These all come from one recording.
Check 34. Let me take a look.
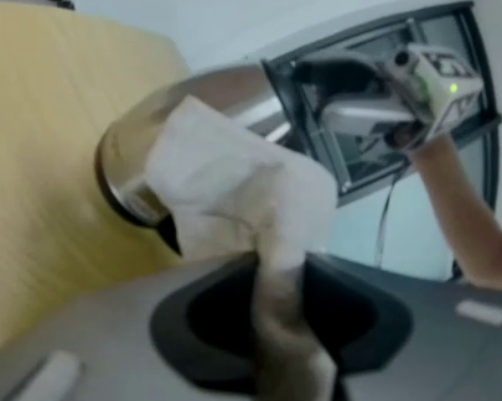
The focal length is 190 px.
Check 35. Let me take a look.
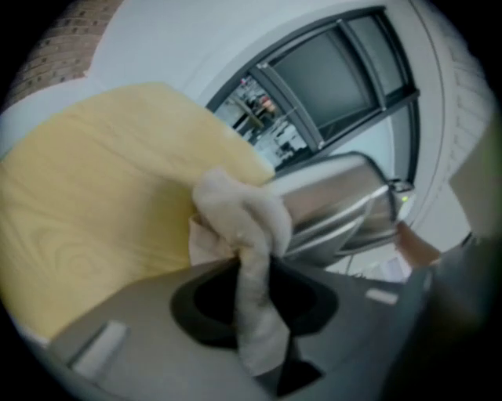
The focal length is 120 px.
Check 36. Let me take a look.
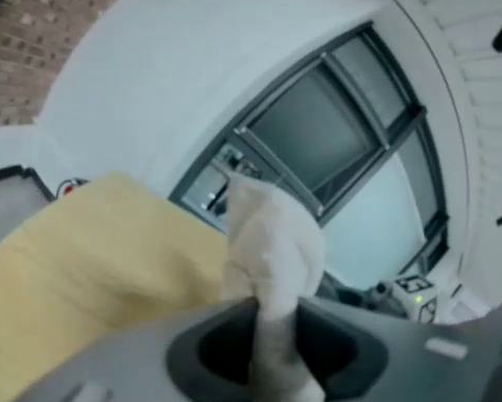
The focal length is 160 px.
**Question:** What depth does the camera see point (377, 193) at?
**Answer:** Roughly 44.3in

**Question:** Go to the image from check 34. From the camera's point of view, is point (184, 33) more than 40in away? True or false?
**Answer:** False

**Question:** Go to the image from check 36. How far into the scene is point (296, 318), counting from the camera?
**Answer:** Roughly 3.3in

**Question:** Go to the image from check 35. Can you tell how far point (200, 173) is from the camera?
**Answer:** Roughly 8.0in

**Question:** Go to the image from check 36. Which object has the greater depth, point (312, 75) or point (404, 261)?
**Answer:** Point (404, 261)

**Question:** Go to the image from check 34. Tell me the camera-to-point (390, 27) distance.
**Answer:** Roughly 22.7in

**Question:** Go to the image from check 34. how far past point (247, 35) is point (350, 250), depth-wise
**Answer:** Roughly 30.6in

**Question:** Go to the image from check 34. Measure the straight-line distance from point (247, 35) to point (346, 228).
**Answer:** Roughly 51.8in

